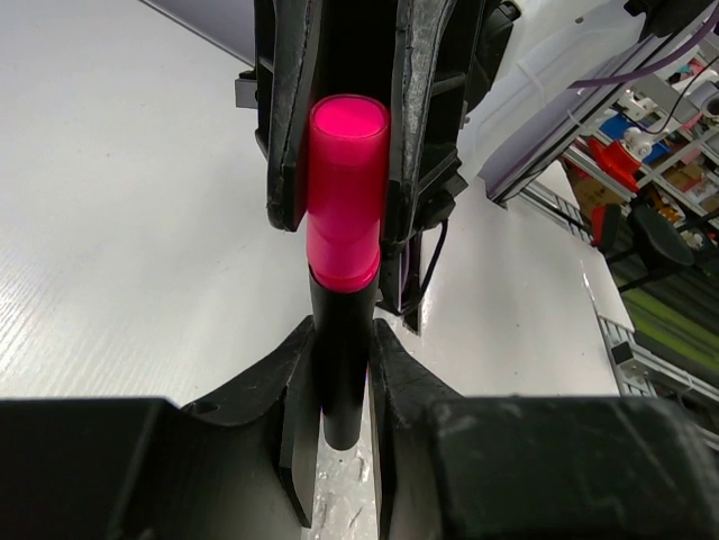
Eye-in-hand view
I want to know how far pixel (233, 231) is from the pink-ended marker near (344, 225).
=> roughly 36.5 cm
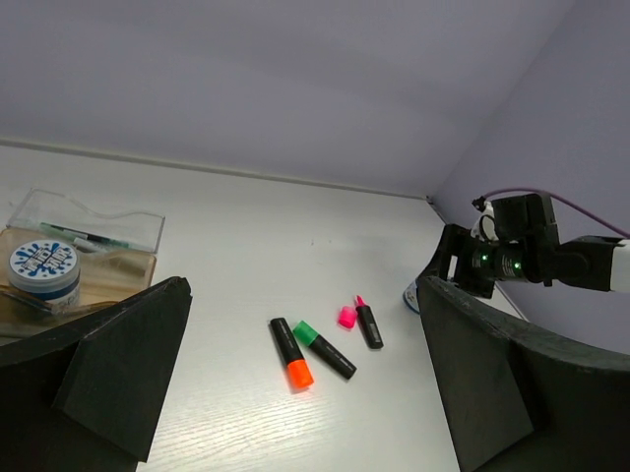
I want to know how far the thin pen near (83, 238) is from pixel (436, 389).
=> roughly 55.8 cm
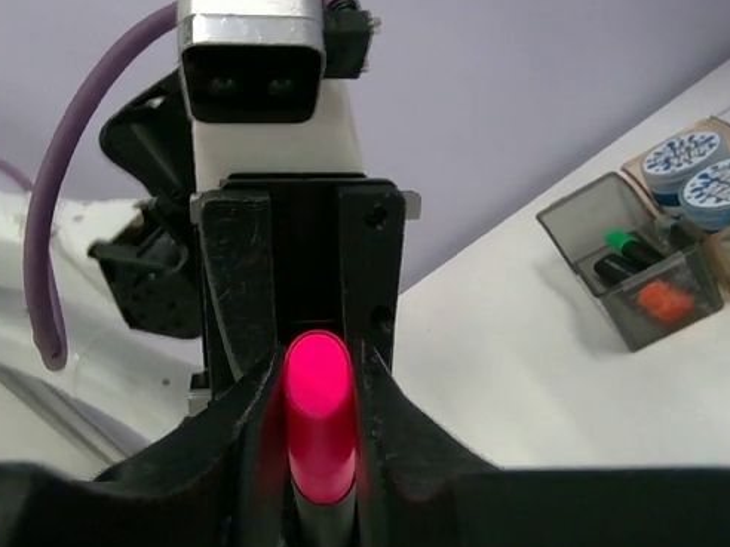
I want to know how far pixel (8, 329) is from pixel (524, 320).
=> roughly 43.2 cm
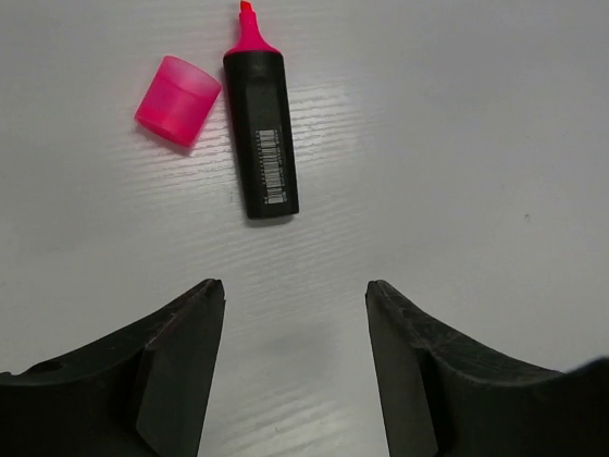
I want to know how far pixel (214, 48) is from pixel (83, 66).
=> roughly 5.7 cm
